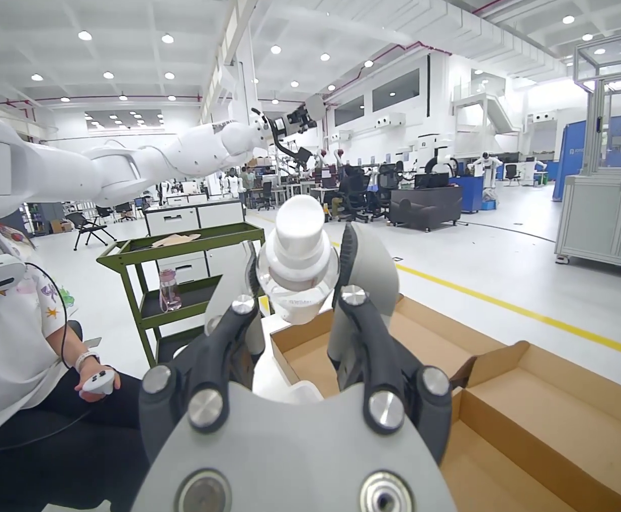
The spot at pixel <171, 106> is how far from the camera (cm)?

roughly 629.8 cm

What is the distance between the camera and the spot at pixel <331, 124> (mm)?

roughly 6789 mm

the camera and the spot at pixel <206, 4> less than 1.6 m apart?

no

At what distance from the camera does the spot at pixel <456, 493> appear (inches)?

roughly 12.4 in

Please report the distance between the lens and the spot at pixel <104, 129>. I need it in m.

roughly 5.978 m

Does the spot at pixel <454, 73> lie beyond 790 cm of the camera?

no

